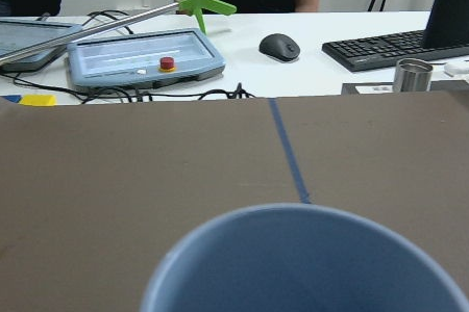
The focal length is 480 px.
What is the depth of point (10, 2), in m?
1.502
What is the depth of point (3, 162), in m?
0.539
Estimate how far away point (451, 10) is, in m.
0.755
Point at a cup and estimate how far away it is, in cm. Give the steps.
Position in the image: (412, 71)
Edges: (395, 75), (430, 75)
Apparent span = 430 − 395 = 35 px
Physical span ≈ 5.3 cm
Distance = focal length × physical span / apparent span = 480 × 5.3 / 35 = 72.7 cm
